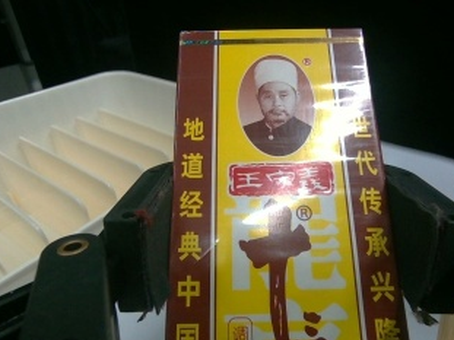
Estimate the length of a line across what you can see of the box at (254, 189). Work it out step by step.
Physical size ≈ 5.0 cm
Edge pixels: (174, 190), (384, 188)
Apparent size = √((384 - 174)² + (190 - 188)²) = 210 px
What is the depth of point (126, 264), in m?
0.06
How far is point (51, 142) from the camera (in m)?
0.29
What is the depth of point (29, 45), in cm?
185.7
